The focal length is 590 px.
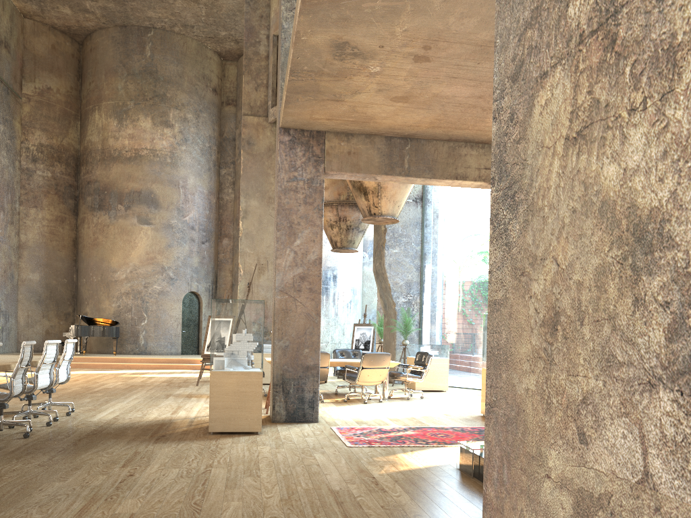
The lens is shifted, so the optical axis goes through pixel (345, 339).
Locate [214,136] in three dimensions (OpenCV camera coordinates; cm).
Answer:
(-486, -755, 2209)

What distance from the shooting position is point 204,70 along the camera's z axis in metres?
21.4

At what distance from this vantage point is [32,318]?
20.2 meters

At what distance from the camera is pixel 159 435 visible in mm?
6608

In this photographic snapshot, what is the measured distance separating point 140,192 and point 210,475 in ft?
58.0

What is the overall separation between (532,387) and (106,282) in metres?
21.2

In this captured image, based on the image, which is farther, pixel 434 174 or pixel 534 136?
pixel 434 174

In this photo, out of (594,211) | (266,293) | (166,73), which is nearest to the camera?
(594,211)

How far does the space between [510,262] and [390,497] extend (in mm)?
3369

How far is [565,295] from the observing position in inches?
37.9

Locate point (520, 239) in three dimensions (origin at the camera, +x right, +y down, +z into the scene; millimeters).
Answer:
(333, -190, 1127)

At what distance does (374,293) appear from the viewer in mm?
23651

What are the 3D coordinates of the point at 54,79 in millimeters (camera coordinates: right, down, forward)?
(-10090, -9008, 20597)

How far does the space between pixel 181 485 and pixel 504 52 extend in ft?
13.0

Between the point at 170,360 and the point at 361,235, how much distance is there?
7.05 meters

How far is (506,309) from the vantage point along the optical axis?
3.88 feet

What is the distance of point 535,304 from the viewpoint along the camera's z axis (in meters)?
1.06

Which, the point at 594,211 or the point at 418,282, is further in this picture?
the point at 418,282

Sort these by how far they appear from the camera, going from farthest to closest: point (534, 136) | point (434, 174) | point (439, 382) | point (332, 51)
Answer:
point (439, 382) > point (434, 174) > point (332, 51) > point (534, 136)

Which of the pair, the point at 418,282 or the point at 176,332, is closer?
the point at 418,282

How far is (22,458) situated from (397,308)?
10.4m

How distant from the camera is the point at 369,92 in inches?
258

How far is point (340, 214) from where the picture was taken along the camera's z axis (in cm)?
1673
